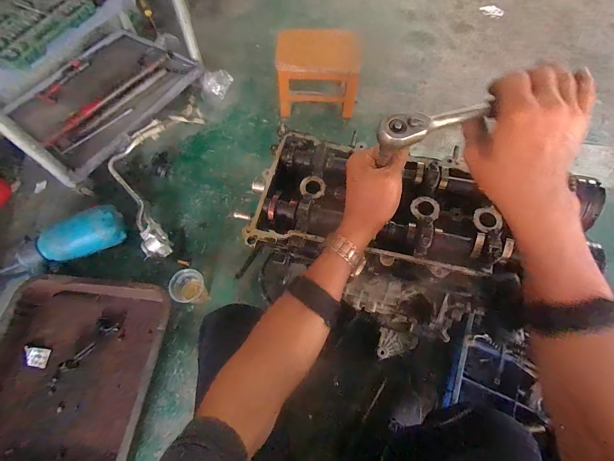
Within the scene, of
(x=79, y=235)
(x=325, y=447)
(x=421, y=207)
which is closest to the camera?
(x=421, y=207)

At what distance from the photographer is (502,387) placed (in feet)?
2.375

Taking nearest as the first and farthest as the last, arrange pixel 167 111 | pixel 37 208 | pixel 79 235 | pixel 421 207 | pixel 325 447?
pixel 421 207 → pixel 325 447 → pixel 79 235 → pixel 37 208 → pixel 167 111

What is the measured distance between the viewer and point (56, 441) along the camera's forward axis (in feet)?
2.387

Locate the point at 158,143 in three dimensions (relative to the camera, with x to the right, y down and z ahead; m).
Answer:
(-0.535, -0.314, 1.065)

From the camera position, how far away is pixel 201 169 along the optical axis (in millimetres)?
1088

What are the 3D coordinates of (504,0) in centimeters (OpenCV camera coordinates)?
(107.0, -124.6, 159.7)

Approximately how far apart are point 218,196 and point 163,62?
0.564m

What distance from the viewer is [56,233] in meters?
0.824

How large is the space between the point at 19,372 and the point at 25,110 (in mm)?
874

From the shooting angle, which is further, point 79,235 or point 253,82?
point 253,82

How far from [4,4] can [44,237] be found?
0.625m

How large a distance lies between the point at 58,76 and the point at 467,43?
5.796ft

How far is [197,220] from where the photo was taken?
1.019m

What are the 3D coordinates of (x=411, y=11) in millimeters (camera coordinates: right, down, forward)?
(548, -1145, 1542)

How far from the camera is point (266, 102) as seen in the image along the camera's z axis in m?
1.297

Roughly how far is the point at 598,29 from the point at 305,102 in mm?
1684

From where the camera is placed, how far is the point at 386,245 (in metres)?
0.424

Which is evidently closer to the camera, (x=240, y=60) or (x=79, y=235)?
(x=79, y=235)

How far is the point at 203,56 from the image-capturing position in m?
1.314

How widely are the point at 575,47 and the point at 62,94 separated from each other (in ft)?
7.655

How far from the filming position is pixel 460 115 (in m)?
0.276

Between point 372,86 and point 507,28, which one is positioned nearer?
point 372,86
